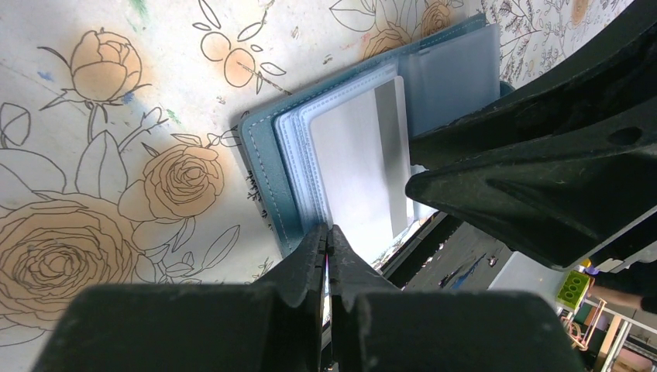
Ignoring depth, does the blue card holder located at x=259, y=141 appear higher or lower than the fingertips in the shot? higher
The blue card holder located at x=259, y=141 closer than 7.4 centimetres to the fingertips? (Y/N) Y
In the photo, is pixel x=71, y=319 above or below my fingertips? below
